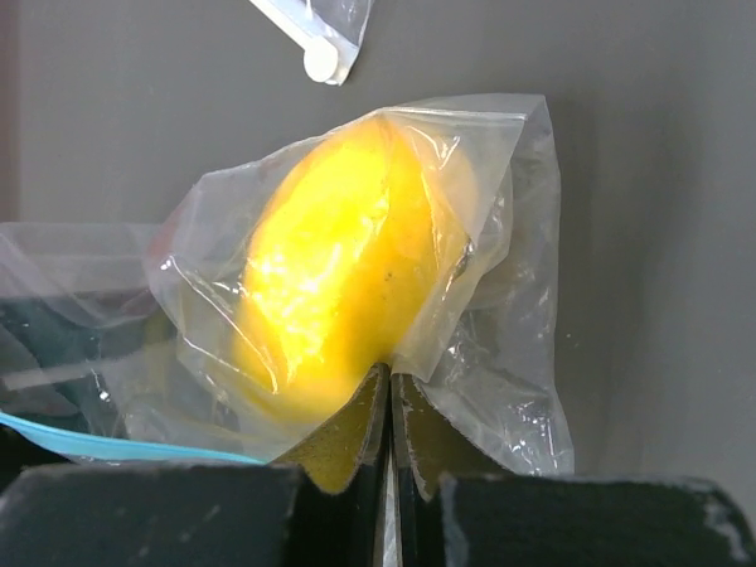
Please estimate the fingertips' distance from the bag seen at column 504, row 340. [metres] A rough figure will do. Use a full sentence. The bag seen at column 504, row 340 is located 0.04 metres from the end effector's fingertips.
